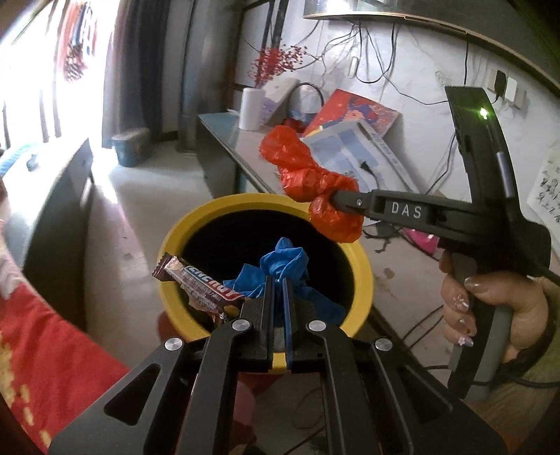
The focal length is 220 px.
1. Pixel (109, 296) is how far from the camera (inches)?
25.0 in
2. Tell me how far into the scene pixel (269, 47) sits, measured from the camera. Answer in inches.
38.2 in
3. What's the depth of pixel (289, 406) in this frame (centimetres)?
44.8 cm
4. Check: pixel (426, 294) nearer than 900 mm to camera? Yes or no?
yes
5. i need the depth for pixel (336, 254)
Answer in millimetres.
321 mm
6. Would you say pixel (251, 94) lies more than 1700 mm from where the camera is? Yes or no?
no
